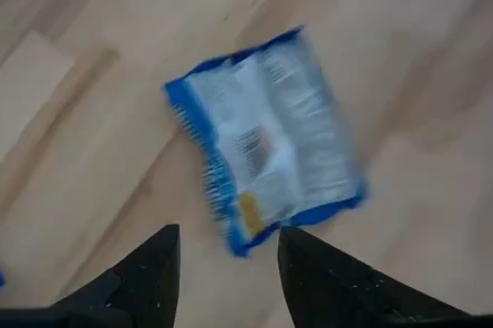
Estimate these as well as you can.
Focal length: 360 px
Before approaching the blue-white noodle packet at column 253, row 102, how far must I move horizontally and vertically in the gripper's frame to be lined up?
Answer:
25mm to the right / 22mm up.
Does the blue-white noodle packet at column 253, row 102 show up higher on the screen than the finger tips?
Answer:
Yes.
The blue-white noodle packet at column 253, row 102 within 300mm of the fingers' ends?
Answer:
Yes.
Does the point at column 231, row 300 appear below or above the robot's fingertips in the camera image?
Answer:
Below.
